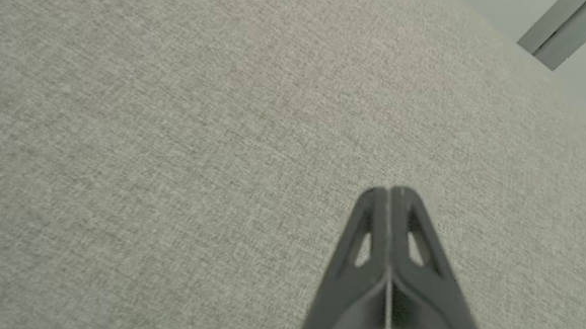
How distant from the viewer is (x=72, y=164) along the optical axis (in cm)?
16.6

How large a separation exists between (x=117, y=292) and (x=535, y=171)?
234 millimetres

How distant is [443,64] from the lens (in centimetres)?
30.1

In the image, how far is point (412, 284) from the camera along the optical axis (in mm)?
73

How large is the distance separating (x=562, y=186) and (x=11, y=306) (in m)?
0.275

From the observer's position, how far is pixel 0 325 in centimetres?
13.6

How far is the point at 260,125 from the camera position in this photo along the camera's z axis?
20.6 centimetres

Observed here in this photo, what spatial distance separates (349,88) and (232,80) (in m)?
0.060

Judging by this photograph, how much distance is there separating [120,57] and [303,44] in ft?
0.292

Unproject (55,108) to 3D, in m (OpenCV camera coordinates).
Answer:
(-0.076, -0.018, 0.174)

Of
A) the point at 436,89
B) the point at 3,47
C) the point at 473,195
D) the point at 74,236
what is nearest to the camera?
the point at 74,236

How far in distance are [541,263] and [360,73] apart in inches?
5.30

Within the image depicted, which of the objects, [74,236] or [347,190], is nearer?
[74,236]

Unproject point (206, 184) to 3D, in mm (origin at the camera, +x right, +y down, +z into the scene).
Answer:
(-29, 7, 181)

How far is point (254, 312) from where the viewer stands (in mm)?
163

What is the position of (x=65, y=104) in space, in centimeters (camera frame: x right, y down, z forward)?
(-7.4, -2.0, 17.7)

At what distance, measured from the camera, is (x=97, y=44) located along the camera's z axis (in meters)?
0.197

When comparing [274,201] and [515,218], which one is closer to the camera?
[274,201]

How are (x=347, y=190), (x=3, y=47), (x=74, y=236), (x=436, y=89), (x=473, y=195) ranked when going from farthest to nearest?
(x=436, y=89), (x=473, y=195), (x=347, y=190), (x=3, y=47), (x=74, y=236)

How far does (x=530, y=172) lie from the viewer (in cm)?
27.1

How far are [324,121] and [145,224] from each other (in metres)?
0.093

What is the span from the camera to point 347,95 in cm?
24.0

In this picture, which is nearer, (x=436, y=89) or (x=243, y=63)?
(x=243, y=63)
